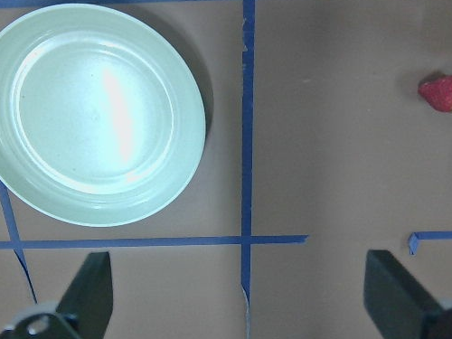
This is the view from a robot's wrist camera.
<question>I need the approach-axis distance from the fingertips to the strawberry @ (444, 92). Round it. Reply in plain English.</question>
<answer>Counting only the direction the gripper points, the strawberry @ (444, 92) is ahead of the jaw tips by 20 centimeters.</answer>
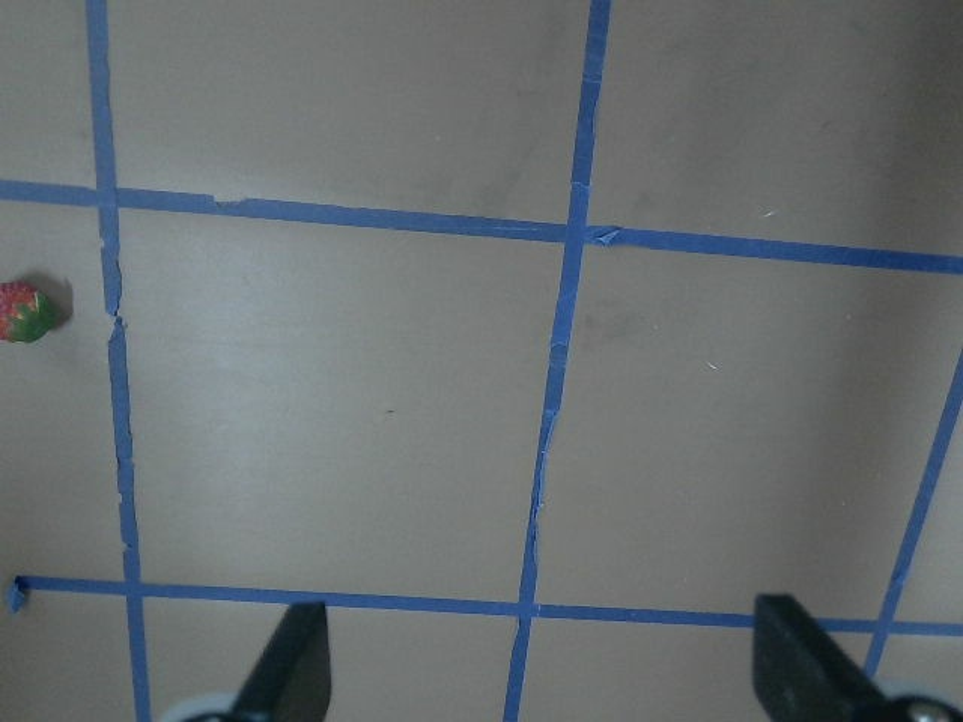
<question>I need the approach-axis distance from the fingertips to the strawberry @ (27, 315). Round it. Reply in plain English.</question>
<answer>Counting only the direction the gripper points, the strawberry @ (27, 315) is ahead of the jaw tips by 19 centimeters.</answer>
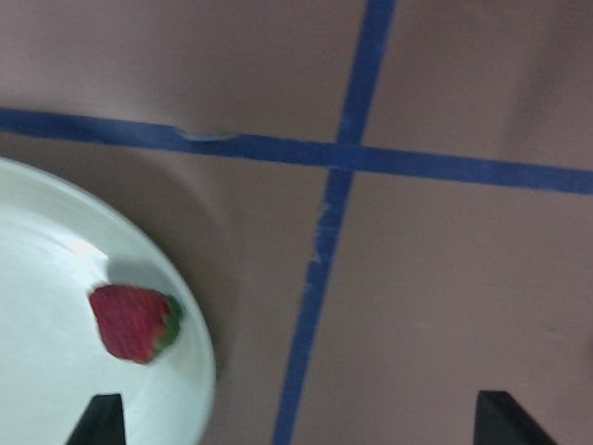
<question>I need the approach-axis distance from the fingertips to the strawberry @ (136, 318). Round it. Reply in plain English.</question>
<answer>Counting only the direction the gripper points, the strawberry @ (136, 318) is ahead of the jaw tips by 6 centimeters.</answer>
